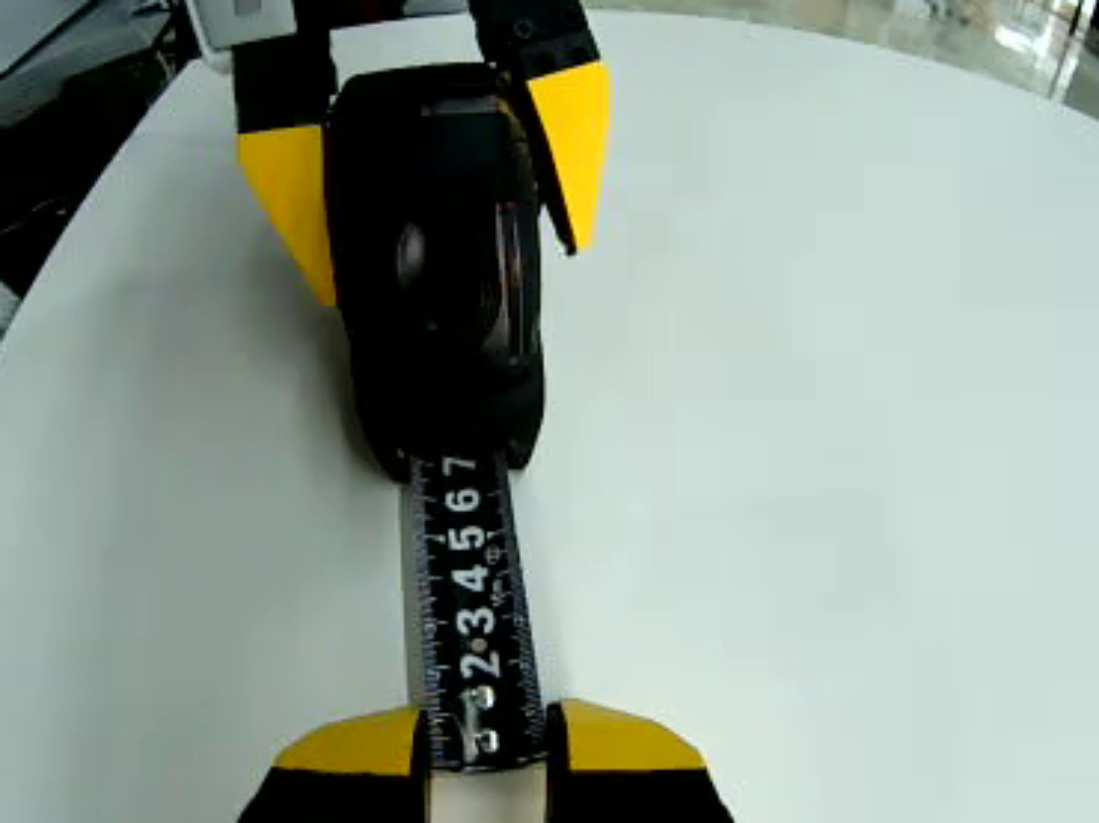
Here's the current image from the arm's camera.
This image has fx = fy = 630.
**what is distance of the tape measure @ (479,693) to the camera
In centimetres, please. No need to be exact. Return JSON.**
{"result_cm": 12}

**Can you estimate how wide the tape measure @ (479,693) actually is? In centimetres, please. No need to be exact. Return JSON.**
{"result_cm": 2}

